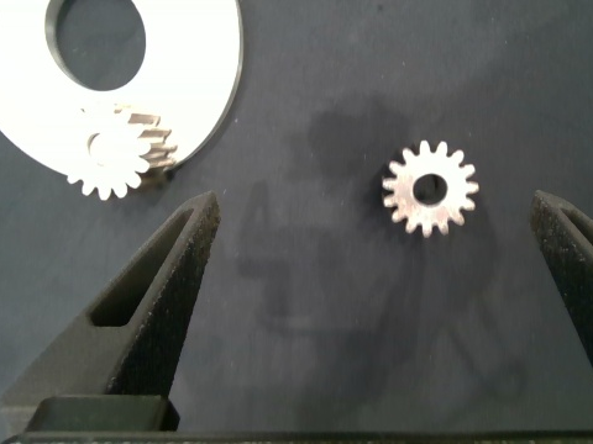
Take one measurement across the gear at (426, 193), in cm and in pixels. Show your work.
Real size ≈ 3.9 cm
Opposite edges: (402, 220), (462, 154)
Size in pixels = √((462 - 402)² + (220 - 154)²) = 89 px
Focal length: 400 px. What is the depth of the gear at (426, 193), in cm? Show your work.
Depth = focal length × real size / size in pixels = 400 × 3.9 / 89 = 17.5 cm
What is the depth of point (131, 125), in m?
0.172
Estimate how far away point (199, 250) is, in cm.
10.9
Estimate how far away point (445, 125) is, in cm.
19.4
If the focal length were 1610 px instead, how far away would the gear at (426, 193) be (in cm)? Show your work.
Depth = focal length × real size / size in pixels = 1610 × 3.9 / 89 = 70.6 cm
